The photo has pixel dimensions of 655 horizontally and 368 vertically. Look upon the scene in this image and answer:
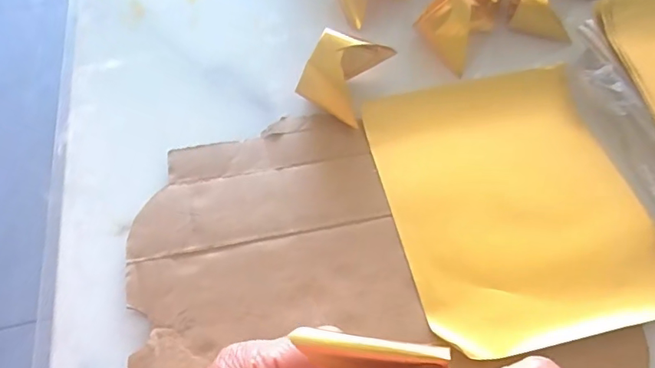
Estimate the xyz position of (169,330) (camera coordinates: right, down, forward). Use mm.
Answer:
(-99, 92, 313)

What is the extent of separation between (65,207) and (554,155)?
368 millimetres

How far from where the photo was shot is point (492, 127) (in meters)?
0.39

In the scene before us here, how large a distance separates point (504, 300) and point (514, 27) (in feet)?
0.89

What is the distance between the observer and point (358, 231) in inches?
13.94

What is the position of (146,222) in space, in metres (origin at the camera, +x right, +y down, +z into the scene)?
(-0.128, 0.028, 0.353)

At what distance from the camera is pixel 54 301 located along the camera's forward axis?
0.33 m

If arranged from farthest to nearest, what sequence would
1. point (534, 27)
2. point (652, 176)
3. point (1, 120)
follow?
1. point (1, 120)
2. point (534, 27)
3. point (652, 176)

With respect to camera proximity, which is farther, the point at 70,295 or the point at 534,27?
the point at 534,27

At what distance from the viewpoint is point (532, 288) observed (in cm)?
32.9

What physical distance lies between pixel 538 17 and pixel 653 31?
0.301ft

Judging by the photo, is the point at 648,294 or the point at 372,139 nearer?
the point at 648,294

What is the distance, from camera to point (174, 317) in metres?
0.32

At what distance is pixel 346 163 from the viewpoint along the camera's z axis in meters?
0.39

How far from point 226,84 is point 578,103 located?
30.0 cm

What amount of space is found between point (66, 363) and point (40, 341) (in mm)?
27

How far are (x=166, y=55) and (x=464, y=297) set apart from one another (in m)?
0.33

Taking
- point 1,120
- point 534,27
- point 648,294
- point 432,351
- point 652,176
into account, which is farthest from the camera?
point 1,120

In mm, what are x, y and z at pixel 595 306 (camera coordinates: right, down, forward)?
(171, 78, 318)

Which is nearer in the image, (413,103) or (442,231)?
(442,231)

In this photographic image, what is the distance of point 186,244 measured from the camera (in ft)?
1.13

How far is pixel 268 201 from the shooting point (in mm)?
367

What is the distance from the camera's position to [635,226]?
0.35 m
